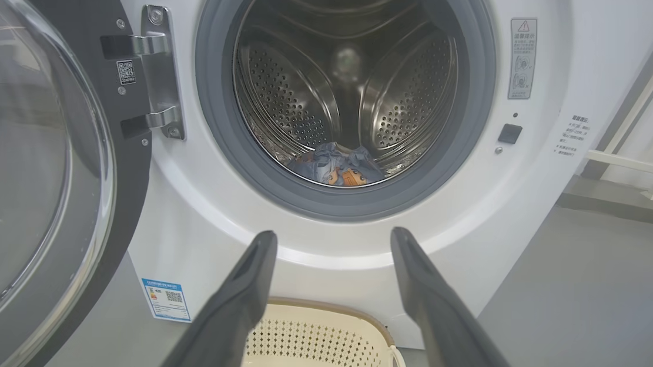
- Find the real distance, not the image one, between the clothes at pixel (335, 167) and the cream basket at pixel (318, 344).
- 304 mm
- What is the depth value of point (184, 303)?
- 488 mm
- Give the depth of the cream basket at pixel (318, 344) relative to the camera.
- 485 mm
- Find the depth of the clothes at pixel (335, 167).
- 505 mm
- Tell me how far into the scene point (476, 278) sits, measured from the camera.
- 413 mm
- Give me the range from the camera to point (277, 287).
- 451 mm
